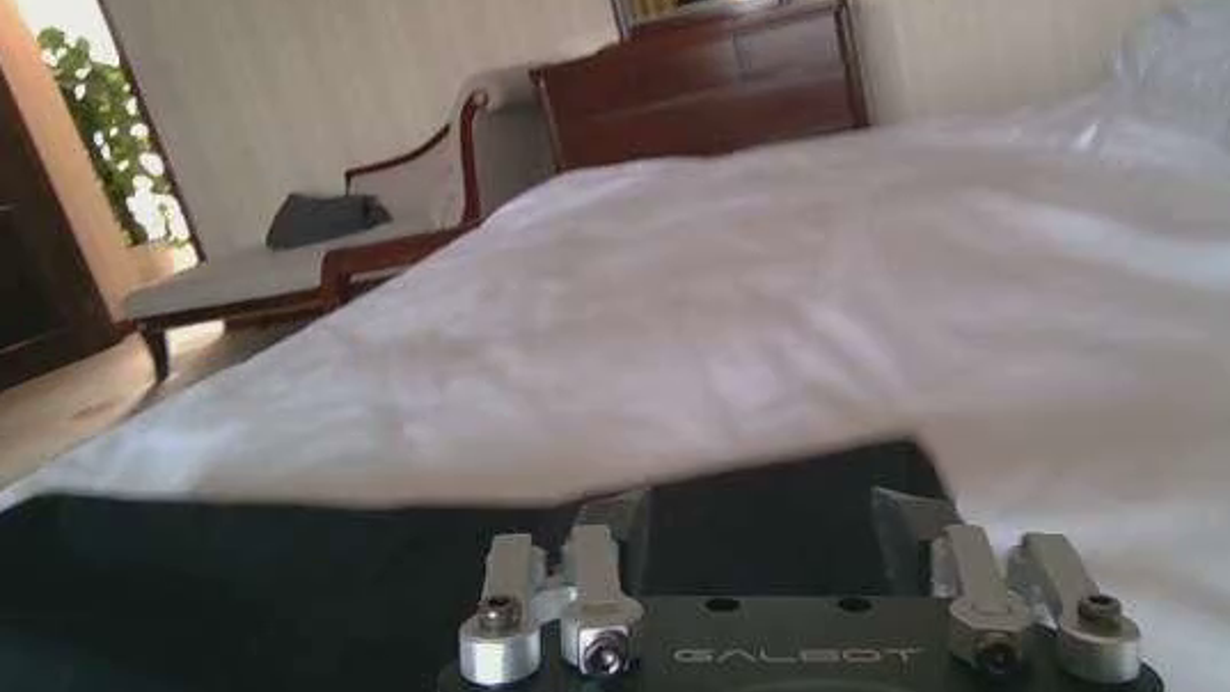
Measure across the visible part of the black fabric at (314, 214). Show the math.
Real span: about 44.6 cm
Edges: (271, 225), (378, 200)
Span in the image = sqrt((378 - 271)^2 + (225 - 200)^2) = 110 px
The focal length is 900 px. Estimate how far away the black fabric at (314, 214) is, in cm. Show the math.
Depth = focal length * real span / span in the image = 900 * 44.6 / 110 = 364.9 cm
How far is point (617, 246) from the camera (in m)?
1.065
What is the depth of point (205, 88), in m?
4.032
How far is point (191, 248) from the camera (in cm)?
458.2
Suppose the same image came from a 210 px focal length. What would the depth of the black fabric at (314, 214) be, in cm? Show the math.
Depth = focal length * real span / span in the image = 210 * 44.6 / 110 = 85.1 cm
